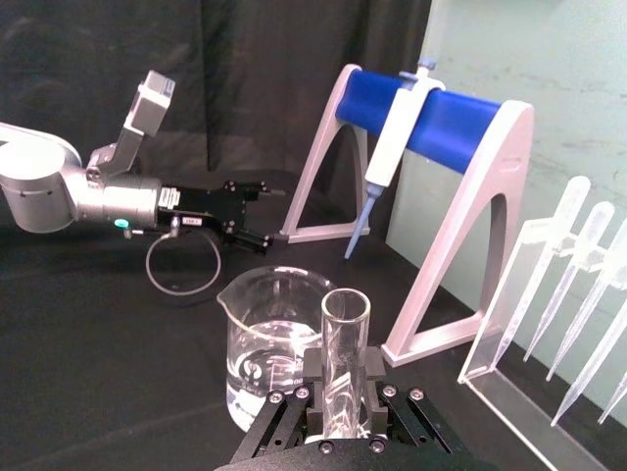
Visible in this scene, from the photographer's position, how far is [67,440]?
30.4cm

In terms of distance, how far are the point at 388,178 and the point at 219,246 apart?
275 mm

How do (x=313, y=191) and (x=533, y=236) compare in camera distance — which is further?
(x=313, y=191)

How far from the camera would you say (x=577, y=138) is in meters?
0.644

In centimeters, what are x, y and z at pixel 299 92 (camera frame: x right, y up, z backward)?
(-3.0, 32.8, -88.0)

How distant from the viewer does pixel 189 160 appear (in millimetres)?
849

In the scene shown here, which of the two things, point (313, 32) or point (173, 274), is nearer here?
point (173, 274)

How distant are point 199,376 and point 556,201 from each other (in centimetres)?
65.6

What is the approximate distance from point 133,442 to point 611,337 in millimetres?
384

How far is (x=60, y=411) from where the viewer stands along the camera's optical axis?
0.324m

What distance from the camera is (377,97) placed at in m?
0.479

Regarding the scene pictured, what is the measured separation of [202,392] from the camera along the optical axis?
356 millimetres

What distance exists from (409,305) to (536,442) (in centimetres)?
16.3

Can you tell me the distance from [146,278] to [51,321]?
113mm

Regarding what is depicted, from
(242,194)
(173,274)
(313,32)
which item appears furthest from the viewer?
(313,32)

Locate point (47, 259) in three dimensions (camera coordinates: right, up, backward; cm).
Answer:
(-34.8, -3.1, -50.2)

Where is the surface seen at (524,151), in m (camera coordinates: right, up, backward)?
(0.192, 0.077, -0.346)

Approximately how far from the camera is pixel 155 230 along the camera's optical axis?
0.445m

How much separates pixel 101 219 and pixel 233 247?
0.671ft

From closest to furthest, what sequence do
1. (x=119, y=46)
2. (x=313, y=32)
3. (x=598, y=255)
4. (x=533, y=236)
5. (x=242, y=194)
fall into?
(x=598, y=255), (x=533, y=236), (x=242, y=194), (x=119, y=46), (x=313, y=32)

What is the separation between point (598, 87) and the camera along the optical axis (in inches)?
24.01

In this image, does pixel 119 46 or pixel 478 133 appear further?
pixel 119 46

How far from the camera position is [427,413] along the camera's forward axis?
0.421 ft
